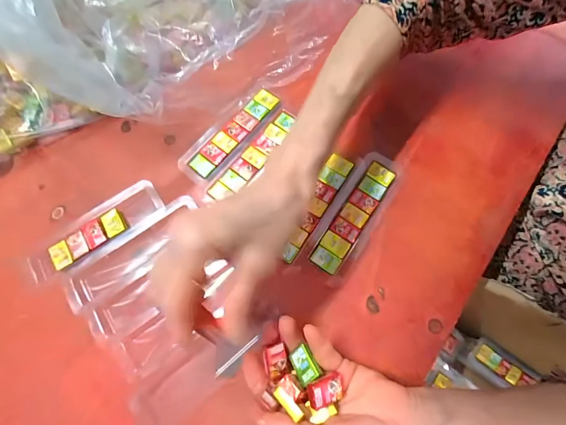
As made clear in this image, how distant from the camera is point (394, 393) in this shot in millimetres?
221

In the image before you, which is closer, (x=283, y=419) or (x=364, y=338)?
(x=283, y=419)

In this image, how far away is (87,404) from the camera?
0.948 ft

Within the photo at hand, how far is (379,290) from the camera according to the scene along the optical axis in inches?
11.00

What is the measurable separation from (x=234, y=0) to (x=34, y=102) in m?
0.241

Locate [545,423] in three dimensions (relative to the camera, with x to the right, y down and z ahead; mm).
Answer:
(188, 150, 211)

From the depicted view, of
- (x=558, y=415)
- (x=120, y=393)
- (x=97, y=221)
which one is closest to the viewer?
(x=558, y=415)

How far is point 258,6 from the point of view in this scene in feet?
1.046

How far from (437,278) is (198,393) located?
0.754ft

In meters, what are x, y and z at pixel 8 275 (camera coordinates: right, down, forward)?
(-0.261, 0.059, 0.327)

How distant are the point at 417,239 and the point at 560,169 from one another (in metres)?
0.196

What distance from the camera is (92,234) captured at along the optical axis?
0.320m

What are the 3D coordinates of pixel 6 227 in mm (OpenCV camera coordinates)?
(-277, 13, 342)

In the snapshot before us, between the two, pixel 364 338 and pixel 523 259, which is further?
pixel 523 259

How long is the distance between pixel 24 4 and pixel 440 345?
468mm

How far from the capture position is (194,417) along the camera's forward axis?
27.3cm

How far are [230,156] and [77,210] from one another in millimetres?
165

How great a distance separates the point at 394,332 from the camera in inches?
10.73

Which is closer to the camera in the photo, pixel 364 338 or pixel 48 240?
pixel 364 338

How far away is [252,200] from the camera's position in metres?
0.188

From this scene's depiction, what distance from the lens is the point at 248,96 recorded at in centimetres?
35.2

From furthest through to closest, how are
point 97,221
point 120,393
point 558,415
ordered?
point 97,221, point 120,393, point 558,415

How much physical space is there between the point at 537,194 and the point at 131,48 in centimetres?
47.5
